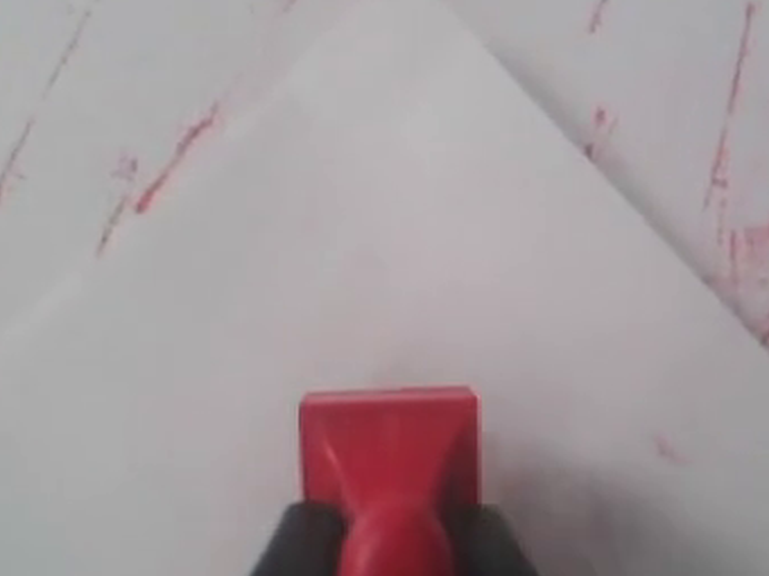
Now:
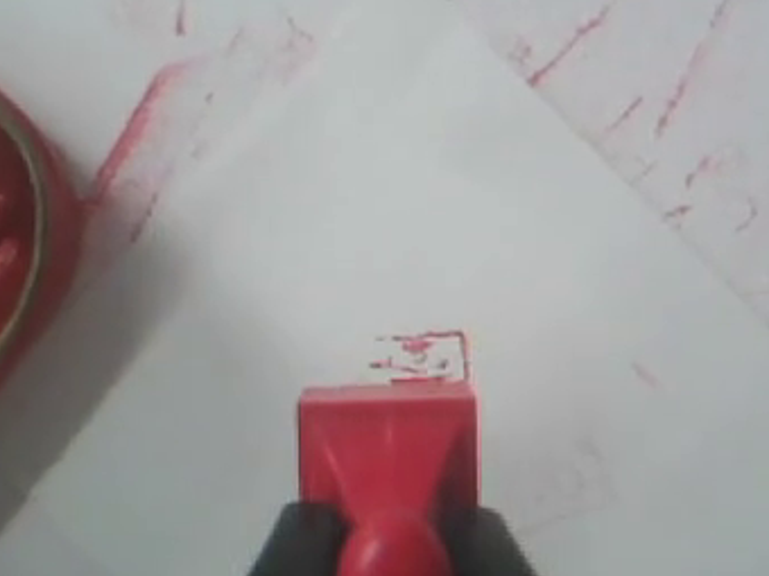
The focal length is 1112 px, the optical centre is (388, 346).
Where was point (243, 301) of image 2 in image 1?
out of view
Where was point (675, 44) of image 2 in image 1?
[312, 112]
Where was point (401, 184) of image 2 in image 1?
[22, 316]
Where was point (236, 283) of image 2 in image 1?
out of view
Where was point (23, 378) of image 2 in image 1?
out of view
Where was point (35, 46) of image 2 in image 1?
out of view
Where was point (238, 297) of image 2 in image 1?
out of view
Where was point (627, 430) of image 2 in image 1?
hidden
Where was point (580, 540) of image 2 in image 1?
out of view
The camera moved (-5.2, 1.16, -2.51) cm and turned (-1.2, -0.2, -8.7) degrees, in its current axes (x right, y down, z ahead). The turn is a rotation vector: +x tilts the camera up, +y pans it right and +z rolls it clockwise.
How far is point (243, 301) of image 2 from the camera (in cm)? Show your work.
In image 1: out of view, so can't triangulate
Depth: about 18.3 cm
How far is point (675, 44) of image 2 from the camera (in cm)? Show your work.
In image 1: (312, 112)
Lens distortion: small
Without the rotation = (312, 112) rotated by (1.2, 0.2, 8.7) degrees = (354, 79)
Parallax in x = 354 - 675 = -321 px
Pixels from centre = 354 - 388 = -34 px
Depth = (focal length * move right - pixels from centre * move ahead) / parallax = (1112 * (-5.2) - (-34) * (-2.51)) / (-321) = (-5782.4 - 85.34) / (-321) = -5867.74 / (-321) = 18.3 cm
